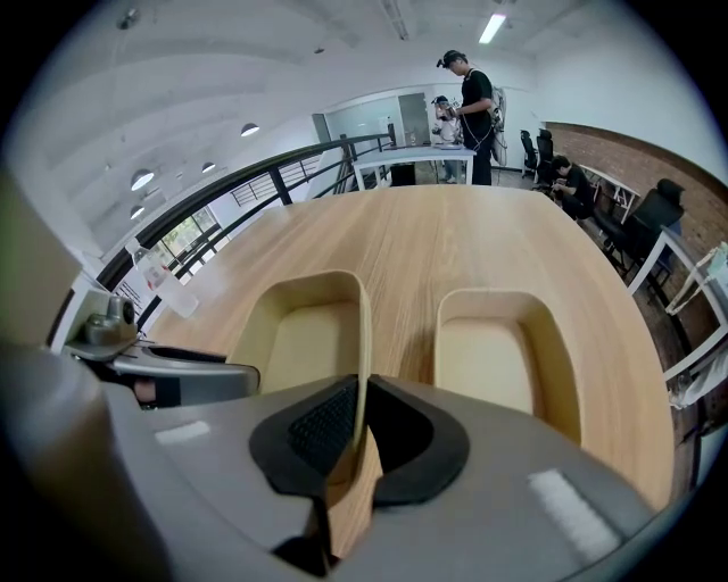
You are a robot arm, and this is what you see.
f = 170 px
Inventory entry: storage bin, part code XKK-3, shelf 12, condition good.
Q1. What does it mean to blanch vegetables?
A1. Boil briefly, then chill quickly

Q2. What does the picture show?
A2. A gripper holds the edge of one of two open cream containers on a wooden table, with people working in the room behind.

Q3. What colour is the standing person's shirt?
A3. The standing person's shirt is black.

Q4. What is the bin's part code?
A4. XKK-3

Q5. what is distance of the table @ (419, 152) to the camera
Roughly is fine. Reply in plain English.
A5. It's 140 centimeters away.

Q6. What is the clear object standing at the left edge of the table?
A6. A plastic bottle

